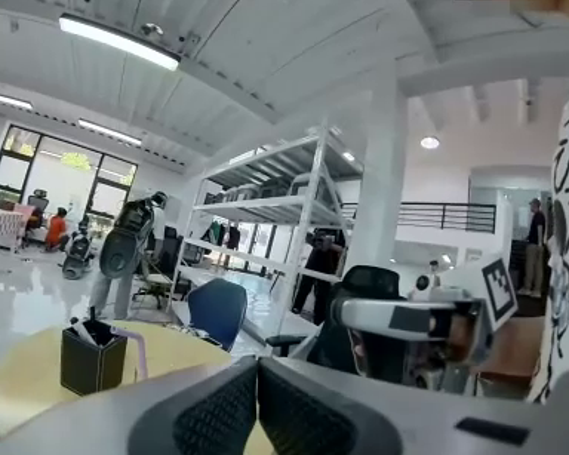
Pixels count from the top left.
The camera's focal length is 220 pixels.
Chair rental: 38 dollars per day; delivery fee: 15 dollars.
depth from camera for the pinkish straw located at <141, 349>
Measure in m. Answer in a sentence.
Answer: The distance between the lens and the pinkish straw located at <141, 349> is 0.23 m.
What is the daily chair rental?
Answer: 38 dollars
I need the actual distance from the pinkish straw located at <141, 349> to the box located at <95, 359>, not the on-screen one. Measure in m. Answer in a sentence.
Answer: The Euclidean distance from the pinkish straw located at <141, 349> to the box located at <95, 359> measures 0.13 m.
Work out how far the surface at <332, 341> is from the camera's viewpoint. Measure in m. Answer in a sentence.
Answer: Seen from the camera, the surface at <332, 341> lies at a depth of 1.24 m.
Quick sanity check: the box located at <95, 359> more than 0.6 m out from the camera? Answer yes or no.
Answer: no
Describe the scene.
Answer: This is a bright, high-ceilinged indoor space with large windows, a tall shelving rack and several people around. A round yellow table and some chairs are nearby, and a robot arm with a black-and-white square marker is on the right. Dark gripper fingers show at the bottom edge.
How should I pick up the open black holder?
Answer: Grip it by its sides and keep it upright so that nothing inside falls out.
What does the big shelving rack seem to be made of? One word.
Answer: Metal
